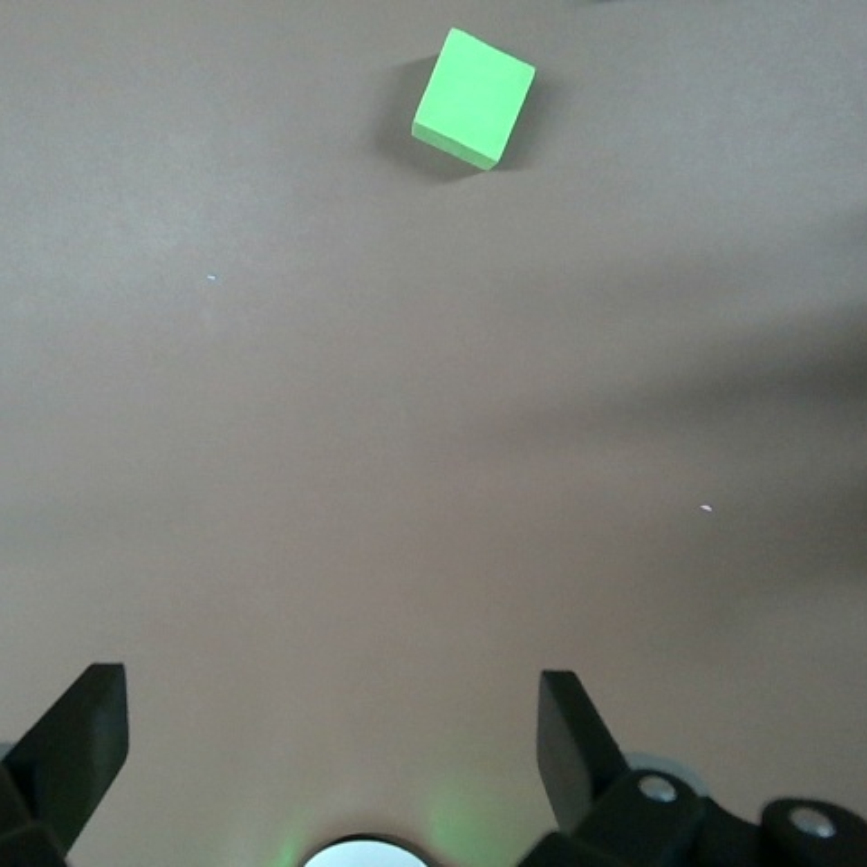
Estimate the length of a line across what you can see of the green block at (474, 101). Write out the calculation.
Physical size: about 5.9 cm
Edges: (429, 82), (516, 119)
Apparent size = sqrt((516 - 429)^2 + (119 - 82)^2) = 95 px
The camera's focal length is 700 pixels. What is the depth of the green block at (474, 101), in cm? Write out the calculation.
Depth = focal length * physical size / apparent size = 700 * 5.9 / 95 = 43.5 cm
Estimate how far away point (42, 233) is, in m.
0.533
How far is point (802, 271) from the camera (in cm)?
51.7
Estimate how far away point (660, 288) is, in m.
0.525
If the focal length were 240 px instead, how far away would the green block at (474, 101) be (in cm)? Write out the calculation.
Depth = focal length * physical size / apparent size = 240 * 5.9 / 95 = 14.9 cm
